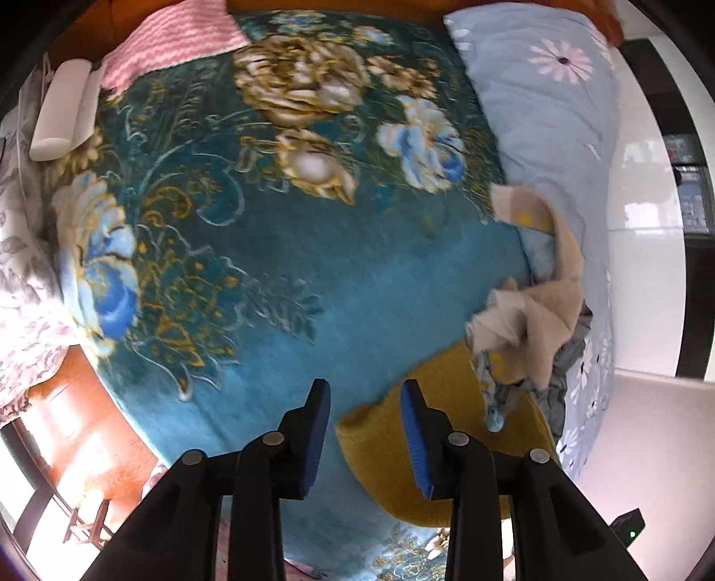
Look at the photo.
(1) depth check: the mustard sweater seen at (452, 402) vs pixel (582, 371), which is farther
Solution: pixel (582, 371)
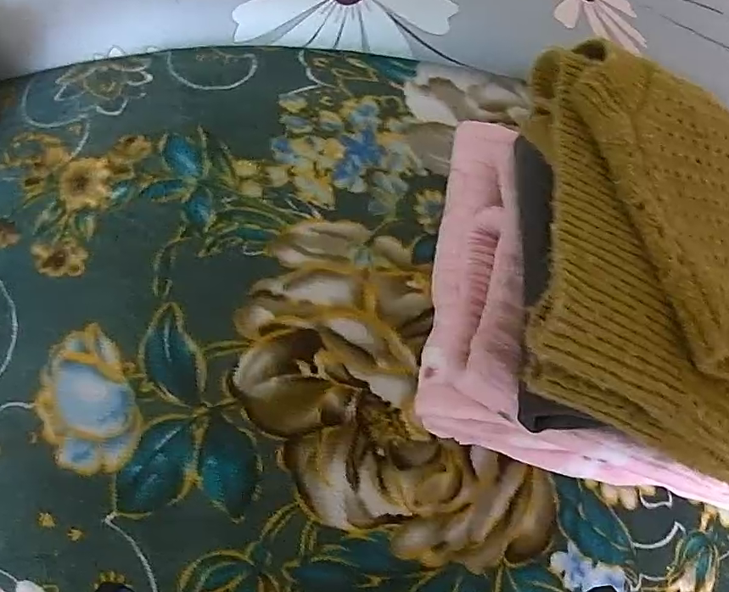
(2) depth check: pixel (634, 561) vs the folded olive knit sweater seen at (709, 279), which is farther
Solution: pixel (634, 561)
